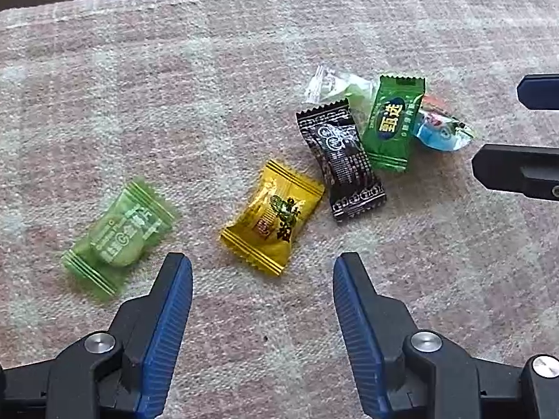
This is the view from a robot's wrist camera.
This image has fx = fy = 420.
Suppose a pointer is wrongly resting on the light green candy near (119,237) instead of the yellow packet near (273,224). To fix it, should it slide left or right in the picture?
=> right
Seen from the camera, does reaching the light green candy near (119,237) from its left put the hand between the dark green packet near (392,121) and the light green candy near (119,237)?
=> no
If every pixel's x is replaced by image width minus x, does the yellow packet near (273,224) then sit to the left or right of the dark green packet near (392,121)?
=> right
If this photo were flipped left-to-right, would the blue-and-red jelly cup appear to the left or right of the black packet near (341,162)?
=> left
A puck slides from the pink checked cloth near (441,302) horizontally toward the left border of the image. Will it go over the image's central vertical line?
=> yes
